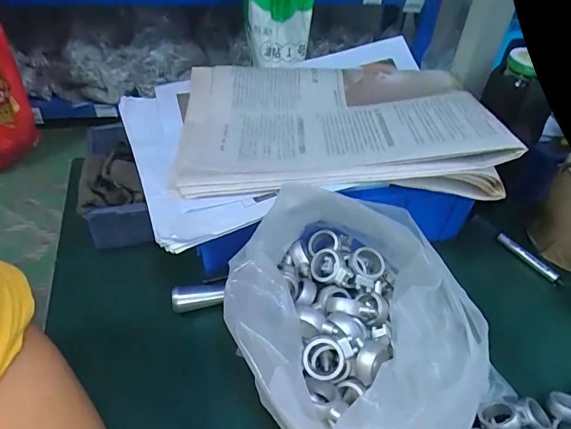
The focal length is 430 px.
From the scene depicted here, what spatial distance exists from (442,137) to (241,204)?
17.4cm

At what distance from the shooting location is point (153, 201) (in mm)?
343

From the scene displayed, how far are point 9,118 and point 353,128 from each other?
7.509 ft

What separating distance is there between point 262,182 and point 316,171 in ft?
0.14

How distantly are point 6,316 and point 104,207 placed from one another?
159mm

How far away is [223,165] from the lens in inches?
13.92

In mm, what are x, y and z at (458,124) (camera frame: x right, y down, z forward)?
(147, -76, 364)

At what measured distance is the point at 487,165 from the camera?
33.9 cm

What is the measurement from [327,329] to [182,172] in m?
0.17

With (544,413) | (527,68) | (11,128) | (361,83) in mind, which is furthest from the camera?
(11,128)

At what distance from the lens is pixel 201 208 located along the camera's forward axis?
0.33 metres

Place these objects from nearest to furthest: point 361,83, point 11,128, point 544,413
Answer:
point 544,413, point 361,83, point 11,128

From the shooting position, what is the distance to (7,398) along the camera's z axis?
24.1 centimetres

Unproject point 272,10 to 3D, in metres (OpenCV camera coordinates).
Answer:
(-0.036, -0.555, 1.165)

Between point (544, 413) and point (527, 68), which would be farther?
point (527, 68)

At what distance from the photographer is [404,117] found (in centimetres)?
38.4

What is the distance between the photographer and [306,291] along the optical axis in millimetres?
311

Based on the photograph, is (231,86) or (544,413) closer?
(544,413)

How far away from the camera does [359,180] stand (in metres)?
0.33

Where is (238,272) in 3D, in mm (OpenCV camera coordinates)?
(-29, 36, 266)

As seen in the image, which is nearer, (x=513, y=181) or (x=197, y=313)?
(x=197, y=313)

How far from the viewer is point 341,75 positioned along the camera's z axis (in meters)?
0.45

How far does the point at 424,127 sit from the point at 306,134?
0.330ft
